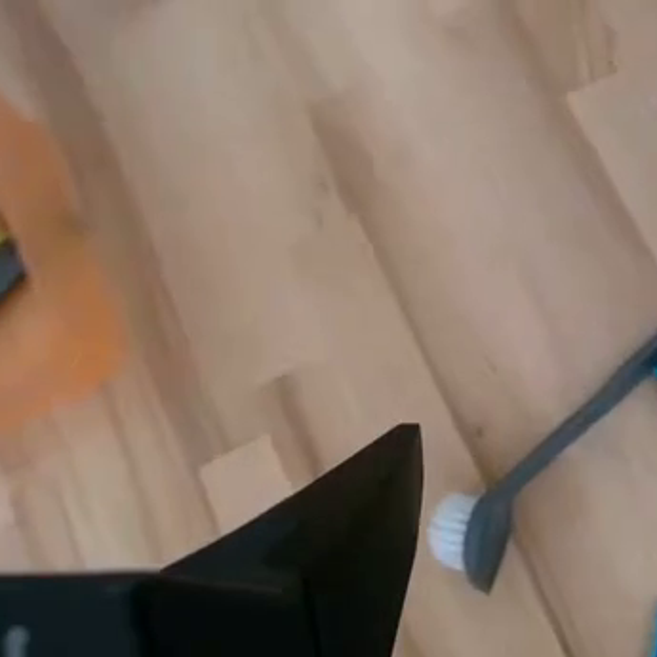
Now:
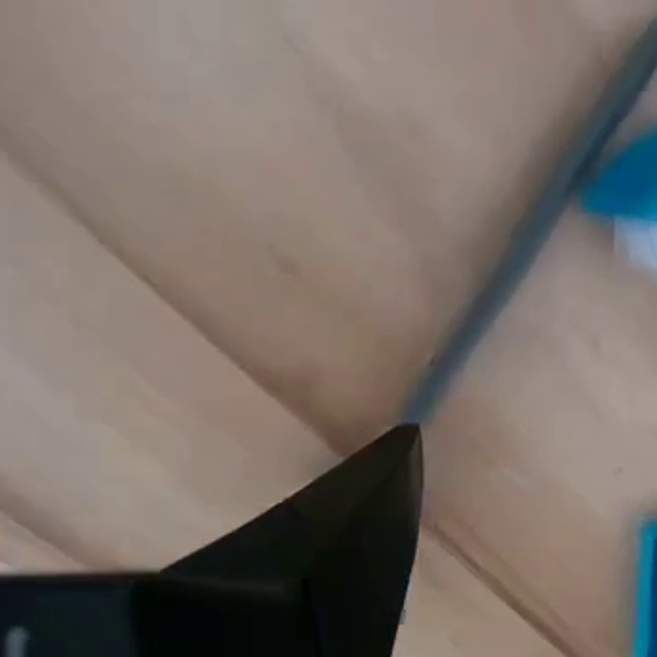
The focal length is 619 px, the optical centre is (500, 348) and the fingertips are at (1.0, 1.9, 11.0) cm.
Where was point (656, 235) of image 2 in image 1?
out of view
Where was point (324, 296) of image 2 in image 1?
[505, 386]
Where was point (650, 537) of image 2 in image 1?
out of view
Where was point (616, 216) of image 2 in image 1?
out of view
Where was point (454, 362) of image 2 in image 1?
[562, 440]
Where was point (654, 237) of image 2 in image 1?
out of view
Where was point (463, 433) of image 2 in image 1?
[559, 496]
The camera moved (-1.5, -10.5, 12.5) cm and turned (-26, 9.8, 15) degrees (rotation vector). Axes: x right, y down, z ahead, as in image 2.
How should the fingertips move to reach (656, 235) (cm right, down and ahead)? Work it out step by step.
Match in image 1: out of view, so can't triangulate
Depth by eye ≈ 16.5 cm
Right of the camera = (x - centre x) · depth / focal length = (656 - 500) · 16.5 / 619 = 4.2 cm
Down from the camera = (y - centre y) · depth / focal length = (235 - 348) · 16.5 / 619 = -3.0 cm
From the fingertips = (right, down, depth) - fingertips = (4.2, -3.0, 16.5) - (1.0, 1.9, 11.0) = (3.2, -4.9, 5.5) cm
Between the fingers? no
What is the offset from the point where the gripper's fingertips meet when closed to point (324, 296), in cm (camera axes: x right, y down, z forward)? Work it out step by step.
Match in image 1: (505, 386)
Lens distortion: small
With the camera's turn undone = (505, 386) rotated by (26, -9.8, -15) degrees = (365, 105)
Disparity in y = 105 - 296 = -191 px
Pixels from centre = 105 - 348 = -243 px
Depth = (focal length · move down - pixels from centre · move ahead) / disparity = (619 · (-10.5) - (-243) · 12.5) / (-191) = (-6499.5 - (-3037.5)) / (-191) = -3462 / (-191) = 18.1 cm
Right of the camera = (x - centre x) · depth / focal length = (324 - 500) · 18.1 / 619 = -5.1 cm
Down from the camera = (y - centre y) · depth / focal length = (296 - 348) · 18.1 / 619 = -1.5 cm
From the fingertips = (right, down, depth) - fingertips = (-5.1, -1.5, 18.1) - (1.0, 1.9, 11.0) = (-6.1, -3.4, 7.1) cm
Between the fingers? no
